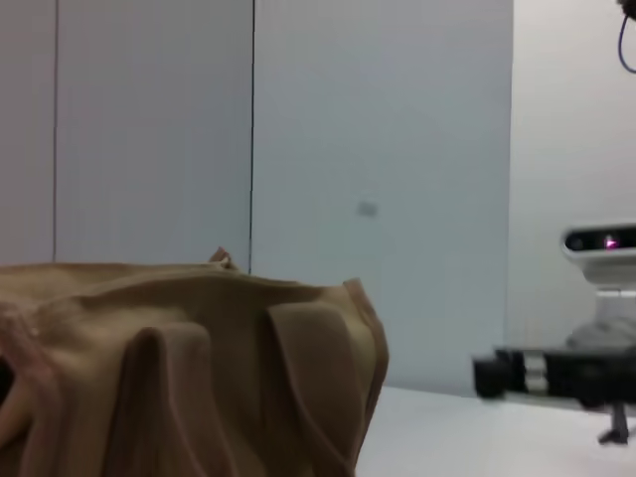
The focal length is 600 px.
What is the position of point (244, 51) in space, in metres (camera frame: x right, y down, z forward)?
(-0.098, -0.282, 0.901)

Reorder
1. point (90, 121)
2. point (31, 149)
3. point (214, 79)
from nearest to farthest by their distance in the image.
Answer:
point (31, 149), point (90, 121), point (214, 79)

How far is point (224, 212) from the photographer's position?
0.860 m

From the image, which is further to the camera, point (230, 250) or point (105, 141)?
point (230, 250)

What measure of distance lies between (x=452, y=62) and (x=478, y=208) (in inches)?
7.87

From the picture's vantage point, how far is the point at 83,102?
63.2 cm

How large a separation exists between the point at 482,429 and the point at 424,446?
96mm

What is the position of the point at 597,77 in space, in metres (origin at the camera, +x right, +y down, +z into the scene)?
(0.972, -0.559, 2.077)

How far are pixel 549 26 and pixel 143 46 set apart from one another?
1831 millimetres

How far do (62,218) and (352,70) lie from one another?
0.455m

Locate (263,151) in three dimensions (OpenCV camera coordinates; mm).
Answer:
(-72, -136, 915)

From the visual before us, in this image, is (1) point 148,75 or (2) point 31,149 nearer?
(2) point 31,149

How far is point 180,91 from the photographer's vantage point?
770 millimetres

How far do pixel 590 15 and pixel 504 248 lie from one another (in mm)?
1659

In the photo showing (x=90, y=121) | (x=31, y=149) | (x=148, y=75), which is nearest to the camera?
(x=31, y=149)

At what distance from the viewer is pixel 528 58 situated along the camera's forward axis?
214.9 cm

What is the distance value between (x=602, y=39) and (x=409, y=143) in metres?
1.600

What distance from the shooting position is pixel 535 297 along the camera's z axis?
2.170 meters

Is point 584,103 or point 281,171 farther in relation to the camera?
point 584,103

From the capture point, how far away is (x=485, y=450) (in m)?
0.625

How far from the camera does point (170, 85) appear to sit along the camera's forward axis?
752 millimetres

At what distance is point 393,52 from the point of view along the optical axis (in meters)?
0.842

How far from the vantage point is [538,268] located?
2.172 meters
